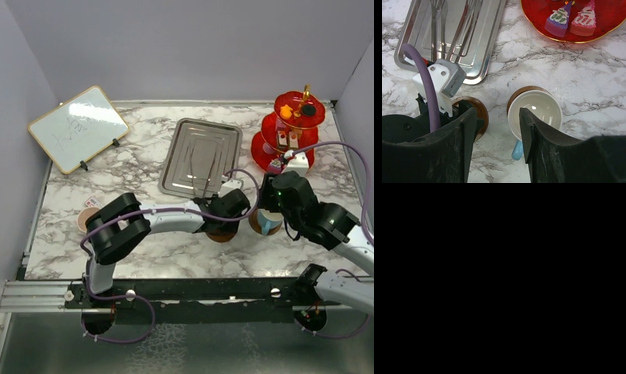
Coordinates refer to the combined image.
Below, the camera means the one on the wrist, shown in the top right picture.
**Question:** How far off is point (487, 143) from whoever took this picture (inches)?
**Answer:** 13.5in

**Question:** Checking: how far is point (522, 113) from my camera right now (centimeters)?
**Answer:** 13.1cm

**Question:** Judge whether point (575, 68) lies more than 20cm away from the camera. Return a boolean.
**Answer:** True

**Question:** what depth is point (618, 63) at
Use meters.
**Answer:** 0.325m

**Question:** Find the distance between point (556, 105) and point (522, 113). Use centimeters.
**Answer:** 11.5cm

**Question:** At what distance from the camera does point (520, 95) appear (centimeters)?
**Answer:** 23.2cm

